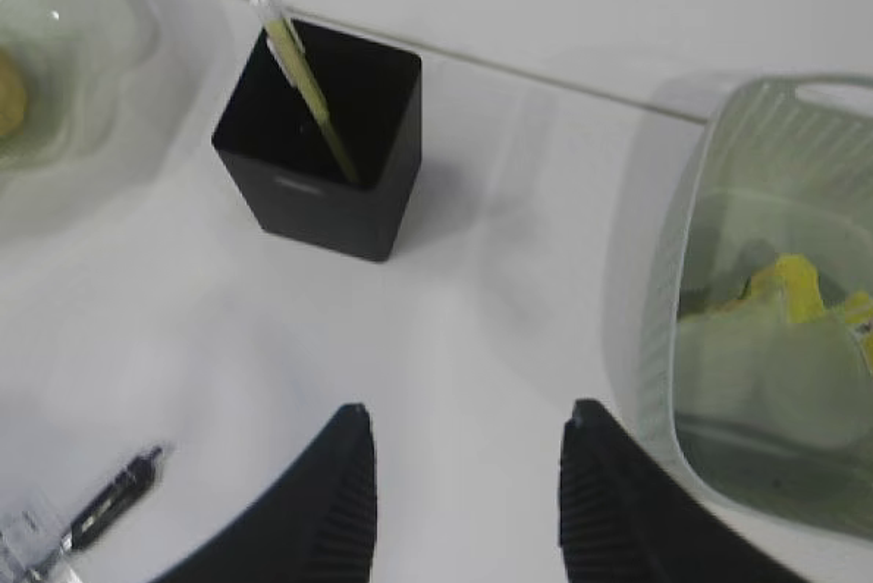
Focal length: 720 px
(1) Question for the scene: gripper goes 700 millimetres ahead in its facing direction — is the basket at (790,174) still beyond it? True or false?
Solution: False.
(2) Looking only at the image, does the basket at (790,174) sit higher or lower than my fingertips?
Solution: Higher.
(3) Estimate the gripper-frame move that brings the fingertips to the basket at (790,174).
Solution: Right by 18.7 centimetres; down by 4.5 centimetres; forward by 28.8 centimetres.
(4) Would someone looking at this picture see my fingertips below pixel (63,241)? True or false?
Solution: True.
